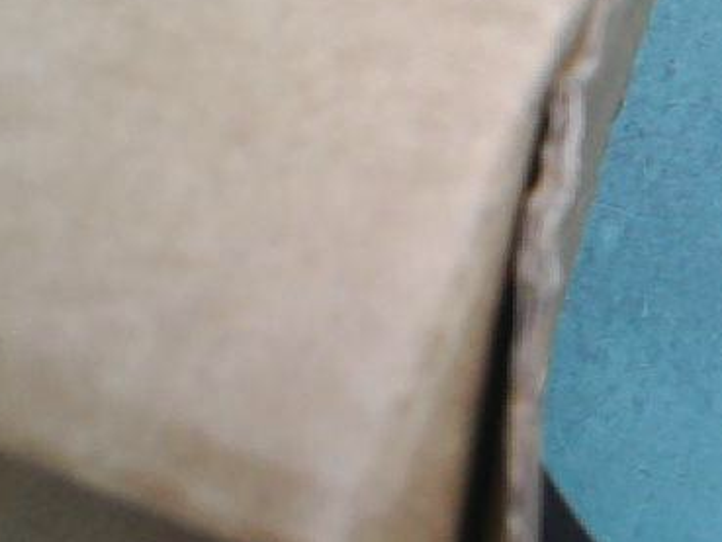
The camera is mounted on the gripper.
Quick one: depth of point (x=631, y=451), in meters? 0.247 meters.
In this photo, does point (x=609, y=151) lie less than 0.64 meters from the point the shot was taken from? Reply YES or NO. YES.
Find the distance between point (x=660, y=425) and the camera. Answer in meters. 0.248 meters.
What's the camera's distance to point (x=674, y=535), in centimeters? 24.1 centimeters.
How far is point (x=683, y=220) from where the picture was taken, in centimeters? 26.1 centimeters.
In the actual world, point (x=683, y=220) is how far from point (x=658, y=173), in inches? 0.6 inches.
